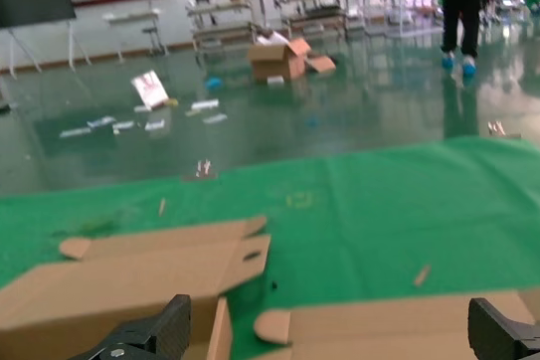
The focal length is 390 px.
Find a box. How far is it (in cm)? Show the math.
Pixel: (276, 60)
Edge pixels: (252, 65), (304, 58)
Apparent span = sqrt((304 - 252)^2 + (65 - 58)^2) = 52 px
True span: about 60.3 cm
Depth = focal length * true span / apparent span = 390 * 60.3 / 52 = 452.2 cm
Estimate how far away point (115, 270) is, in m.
0.50
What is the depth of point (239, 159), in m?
2.77
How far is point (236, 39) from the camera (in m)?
6.74
